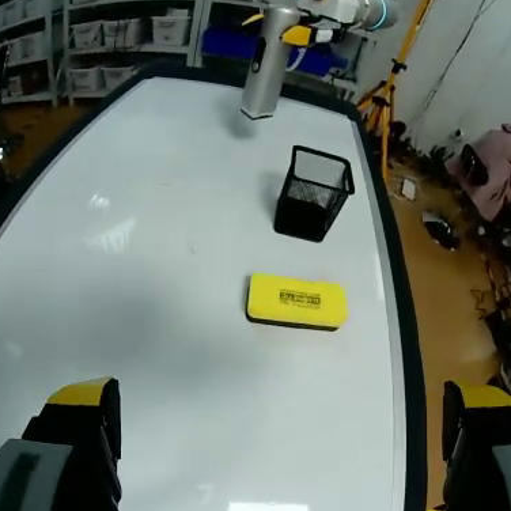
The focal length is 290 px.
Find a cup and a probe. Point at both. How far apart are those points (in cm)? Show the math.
Cup: pixel (314, 190), depth ≈ 32.5 cm
Probe: pixel (261, 64), depth ≈ 33.8 cm
Gap in the image plane ≈ 20.9 cm
Depth gap = 33.8 - 32.5 = 1.3 cm
Total distance = √(gap in the image plane² + depth gap²) = √(20.9² + 1.3²) = 20.9 cm
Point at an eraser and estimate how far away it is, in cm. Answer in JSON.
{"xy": [298, 301], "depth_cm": 30.2}
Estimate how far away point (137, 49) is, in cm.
144.7
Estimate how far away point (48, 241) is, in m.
0.287
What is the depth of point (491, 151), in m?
1.251
